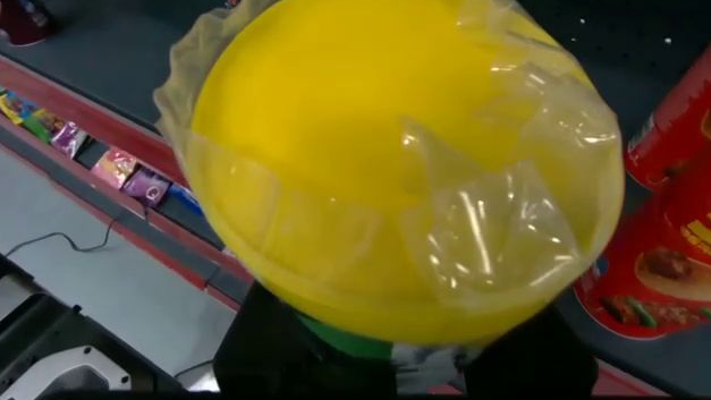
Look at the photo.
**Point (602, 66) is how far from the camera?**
approx. 379 millimetres

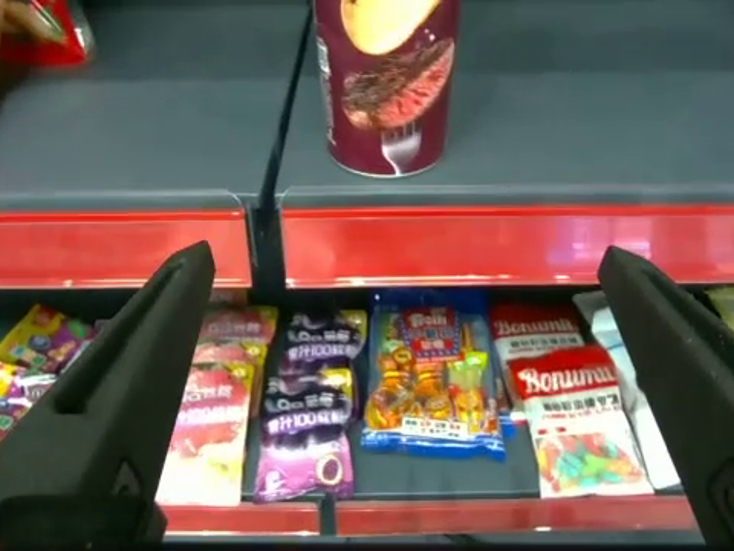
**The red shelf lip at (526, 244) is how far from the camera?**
approx. 250 millimetres

